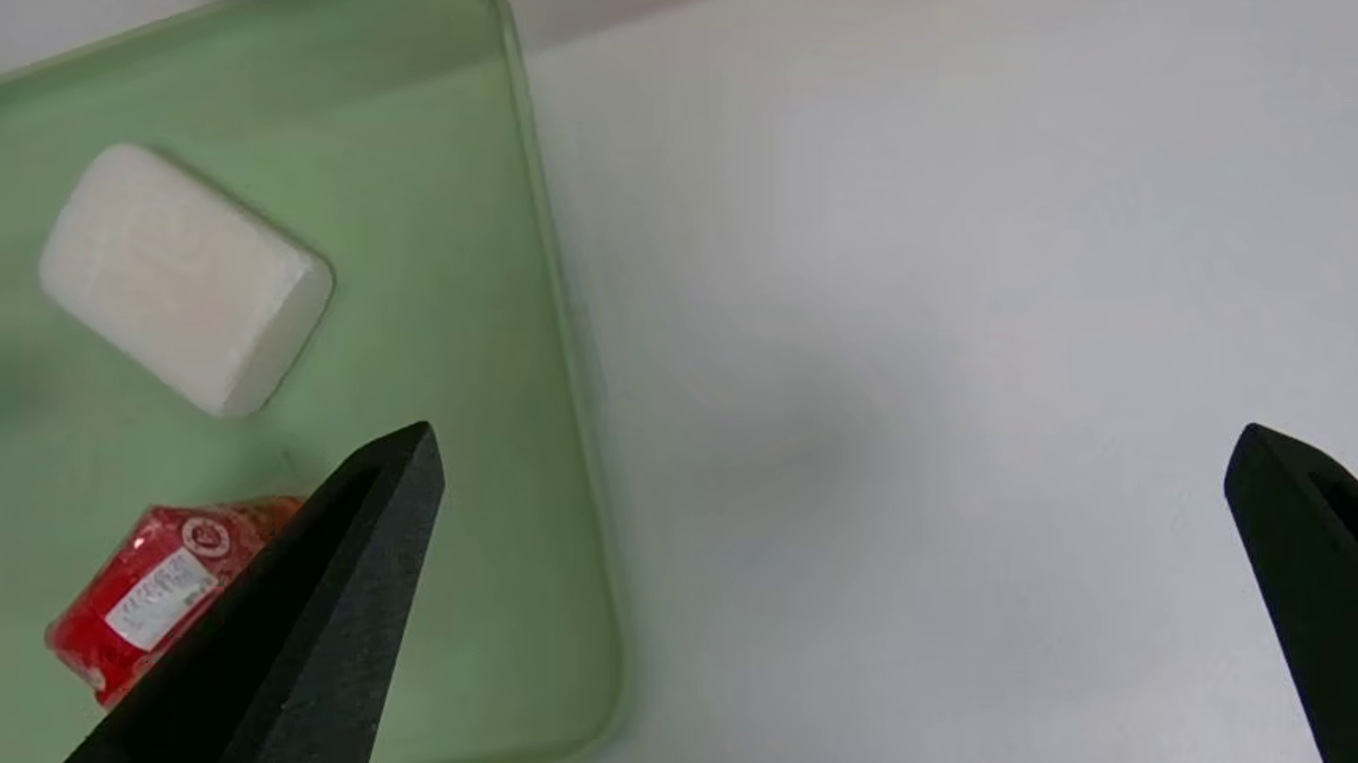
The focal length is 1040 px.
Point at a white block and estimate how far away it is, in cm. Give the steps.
Position in the image: (178, 277)
Edge pixels: (64, 205), (295, 355)
Apparent span = √((295 − 64)² + (355 − 205)²) = 275 px
Actual span ≈ 9.0 cm
Distance from the camera = focal length × actual span / apparent span = 1040 × 9.0 / 275 = 34.0 cm
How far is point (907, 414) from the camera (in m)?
0.308
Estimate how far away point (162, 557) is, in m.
0.246
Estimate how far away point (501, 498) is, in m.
0.329
